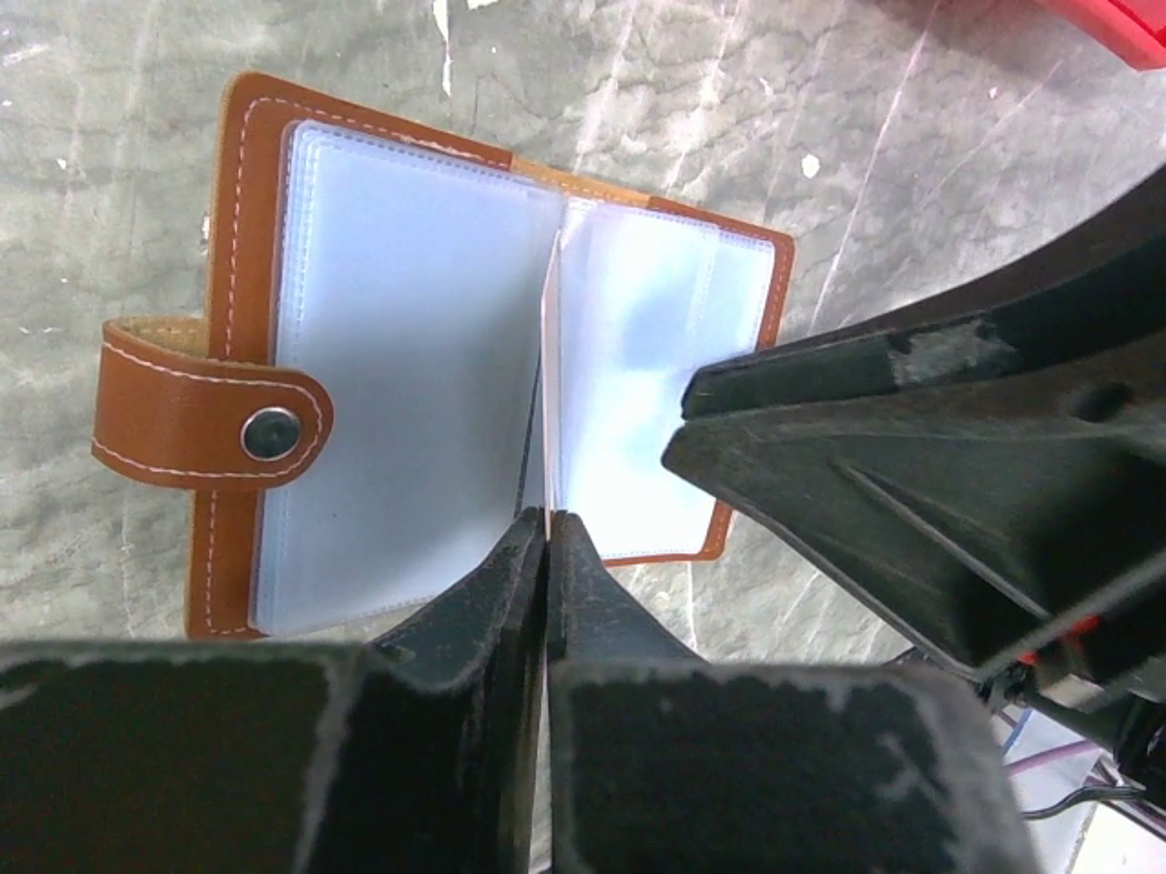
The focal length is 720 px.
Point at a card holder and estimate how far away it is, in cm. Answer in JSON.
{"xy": [394, 254], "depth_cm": 13.4}
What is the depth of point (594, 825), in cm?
3.2
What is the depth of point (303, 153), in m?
0.12
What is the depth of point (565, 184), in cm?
16.3
